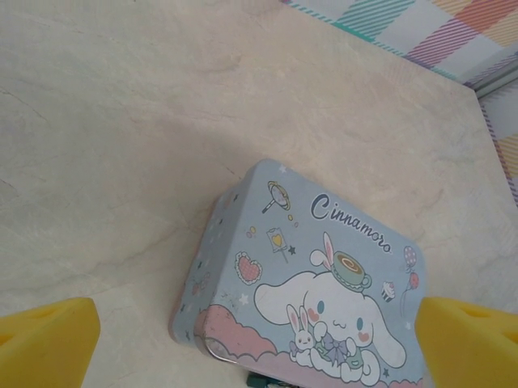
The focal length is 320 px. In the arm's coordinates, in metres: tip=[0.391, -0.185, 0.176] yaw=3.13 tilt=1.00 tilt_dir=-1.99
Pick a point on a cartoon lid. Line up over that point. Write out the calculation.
Cartoon lid: at (324, 292)
Spot straight below the gripper: (138, 329)
Gap right in the image ≈ 0.098 m
Gap up in the image ≈ 0.021 m
Image right, in the arm's axes = (cos(yaw), sin(yaw)) = (cos(3.13), sin(3.13)) = (-1.000, 0.012)
Image up, in the arm's axes = (-sin(yaw), cos(yaw)) = (-0.012, -1.000)
Move = gap right × image right + gap up × image up = 0.098 × (-1.000, 0.012) + 0.021 × (-0.012, -1.000) = (-0.098, -0.020) m
Target = tip + move = (0.391, -0.185) + (-0.098, -0.020) = (0.293, -0.205) m
Length of the move = √((-0.098)² + (-0.020)²) = 0.100 m
Lined up already (within 0.02 m)? 0.100 ≥ 0.02, so no
